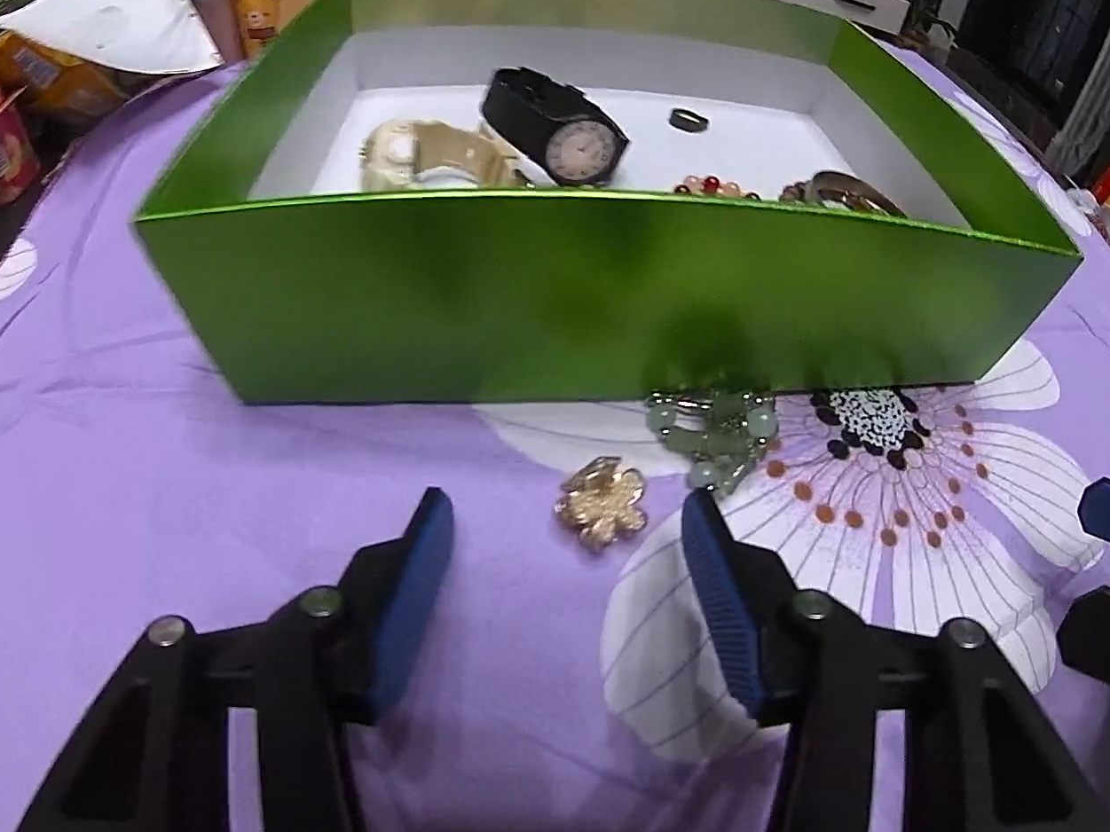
Using the usual image convention with the origin at the top-left corner, which has a greater row index: the black watch or the gold flower brooch? The gold flower brooch
If a flash went off at the camera, which object would its light reach last, the gold flower brooch or the black watch? The black watch
A graduated filter darkens the photo progressively toward its bottom edge. Which of the gold flower brooch or the black watch gets darkened more? The gold flower brooch
